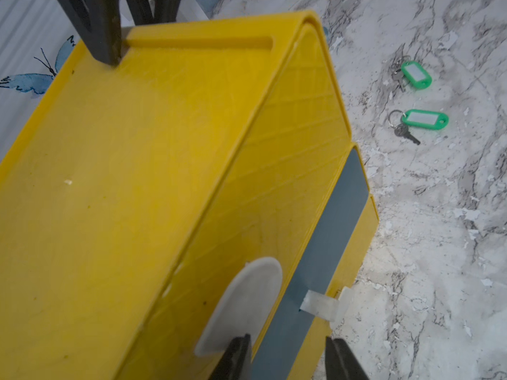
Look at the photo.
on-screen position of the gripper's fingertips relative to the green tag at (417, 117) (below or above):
below
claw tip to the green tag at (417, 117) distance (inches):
11
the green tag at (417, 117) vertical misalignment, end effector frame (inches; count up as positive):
2
